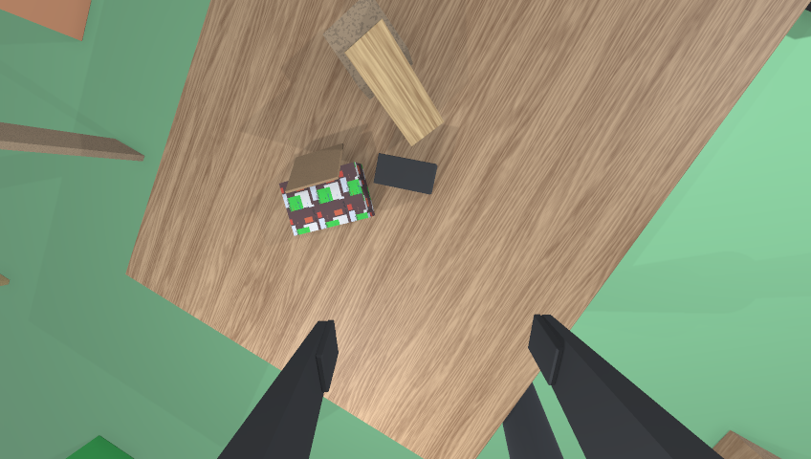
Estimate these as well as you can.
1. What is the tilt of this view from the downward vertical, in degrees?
around 13 degrees
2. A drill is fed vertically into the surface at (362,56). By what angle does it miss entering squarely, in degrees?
around 31 degrees
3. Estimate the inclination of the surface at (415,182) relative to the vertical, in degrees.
around 90 degrees
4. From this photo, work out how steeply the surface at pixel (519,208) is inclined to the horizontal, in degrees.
around 0 degrees
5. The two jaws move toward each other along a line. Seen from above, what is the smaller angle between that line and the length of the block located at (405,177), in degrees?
around 13 degrees
